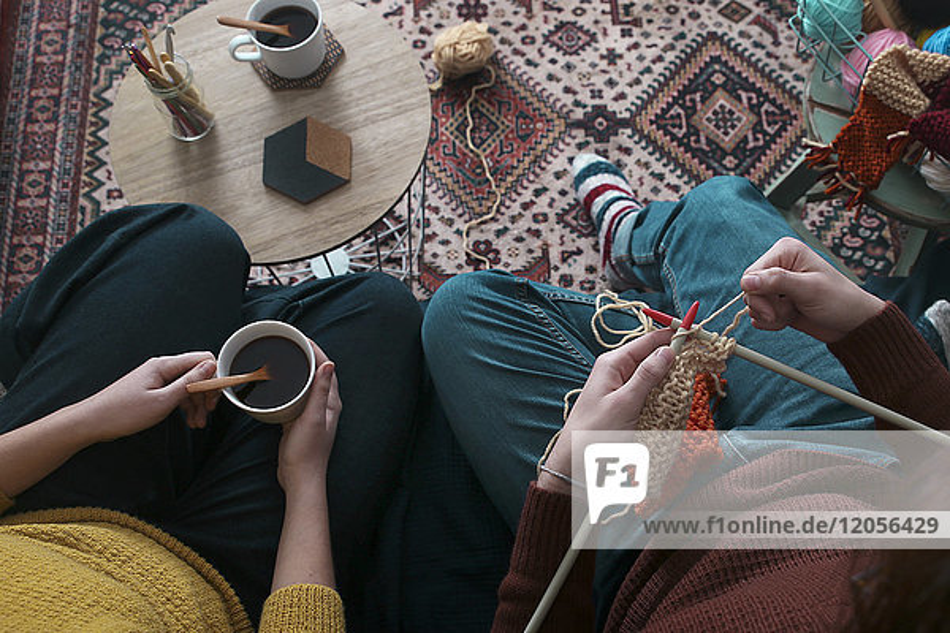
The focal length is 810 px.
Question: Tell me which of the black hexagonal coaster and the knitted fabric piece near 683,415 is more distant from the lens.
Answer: the black hexagonal coaster

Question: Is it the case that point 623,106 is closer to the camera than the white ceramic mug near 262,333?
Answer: no

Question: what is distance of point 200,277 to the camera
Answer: 828 mm

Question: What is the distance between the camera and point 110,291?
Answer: 796 mm

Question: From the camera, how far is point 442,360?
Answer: 827 mm

